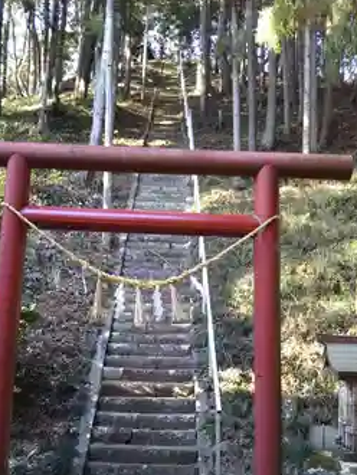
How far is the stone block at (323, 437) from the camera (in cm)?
703.5
